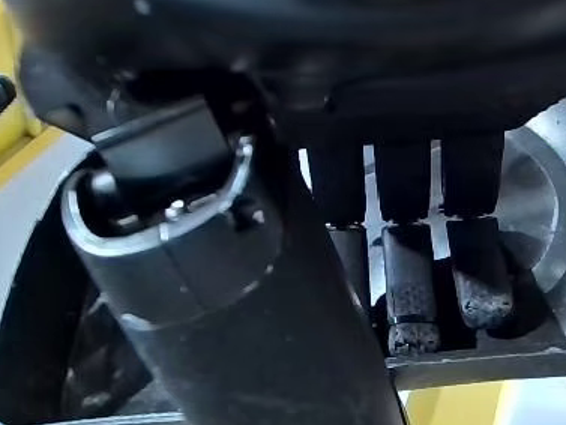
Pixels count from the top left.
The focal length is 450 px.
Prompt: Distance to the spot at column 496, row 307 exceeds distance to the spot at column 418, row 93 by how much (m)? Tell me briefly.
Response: Roughly 0.039 m.

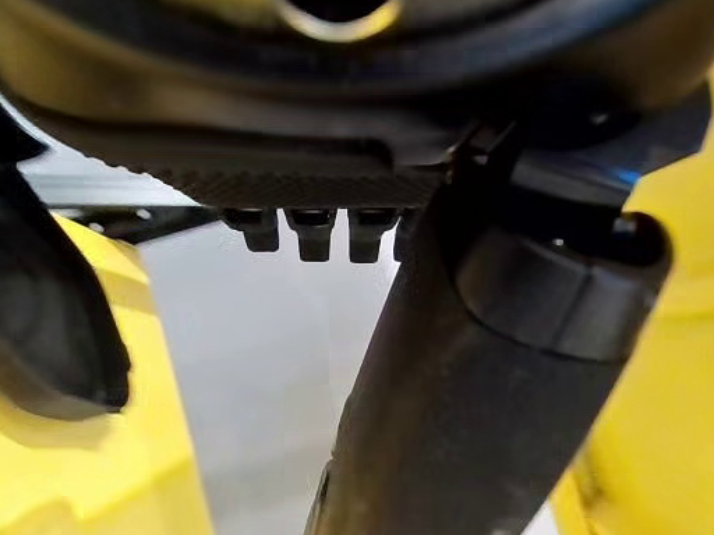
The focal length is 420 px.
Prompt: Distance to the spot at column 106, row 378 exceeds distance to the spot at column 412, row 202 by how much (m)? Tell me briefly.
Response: Roughly 0.238 m.

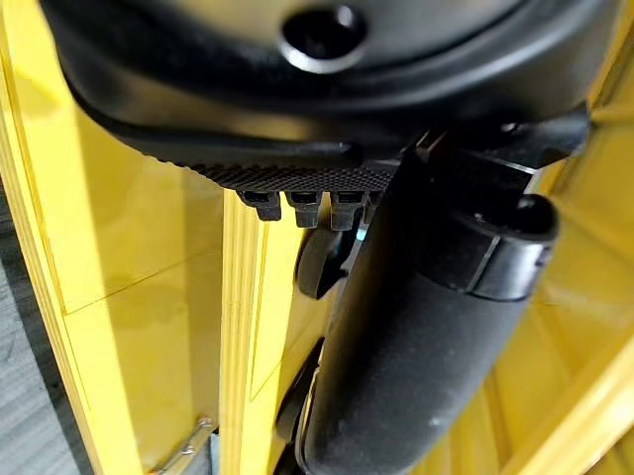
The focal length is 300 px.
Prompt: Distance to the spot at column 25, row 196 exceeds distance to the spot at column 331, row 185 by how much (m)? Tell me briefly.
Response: Roughly 0.344 m.

